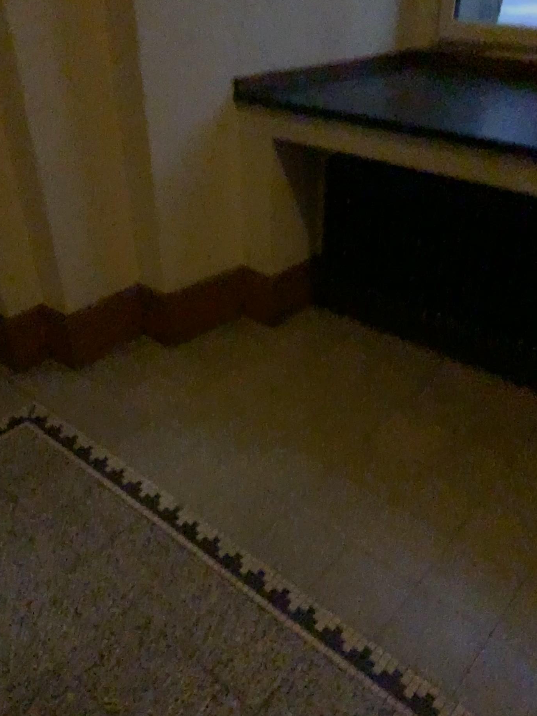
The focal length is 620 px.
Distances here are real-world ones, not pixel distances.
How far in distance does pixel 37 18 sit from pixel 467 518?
75.3 inches

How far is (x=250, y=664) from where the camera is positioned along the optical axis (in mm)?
1413

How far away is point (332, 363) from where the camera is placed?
241 cm

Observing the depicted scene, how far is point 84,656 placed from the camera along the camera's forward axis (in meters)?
1.44

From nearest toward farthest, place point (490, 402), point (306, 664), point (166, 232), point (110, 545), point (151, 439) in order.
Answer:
point (306, 664) → point (110, 545) → point (151, 439) → point (490, 402) → point (166, 232)

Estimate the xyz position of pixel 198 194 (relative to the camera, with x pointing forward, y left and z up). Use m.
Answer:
(2.35, 0.27, 0.62)

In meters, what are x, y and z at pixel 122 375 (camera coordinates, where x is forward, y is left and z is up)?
(2.35, 0.55, -0.07)

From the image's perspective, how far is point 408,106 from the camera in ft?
8.76

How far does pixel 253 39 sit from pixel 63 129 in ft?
2.49

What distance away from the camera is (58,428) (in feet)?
6.89

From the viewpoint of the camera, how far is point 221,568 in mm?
1635

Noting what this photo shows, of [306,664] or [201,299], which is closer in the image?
[306,664]

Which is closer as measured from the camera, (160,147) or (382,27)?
(160,147)

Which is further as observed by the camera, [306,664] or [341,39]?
[341,39]

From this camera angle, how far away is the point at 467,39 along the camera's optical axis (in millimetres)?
2764

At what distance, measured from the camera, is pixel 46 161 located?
2.02 metres

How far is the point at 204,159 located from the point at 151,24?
19.3 inches

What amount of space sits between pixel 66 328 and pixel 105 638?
1.23 metres

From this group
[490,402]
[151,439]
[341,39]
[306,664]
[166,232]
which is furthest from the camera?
[341,39]

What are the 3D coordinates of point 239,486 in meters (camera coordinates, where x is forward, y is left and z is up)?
(1.88, 0.09, -0.38)

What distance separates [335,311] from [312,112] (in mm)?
835

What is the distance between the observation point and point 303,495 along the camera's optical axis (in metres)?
1.85

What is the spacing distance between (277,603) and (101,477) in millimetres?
683
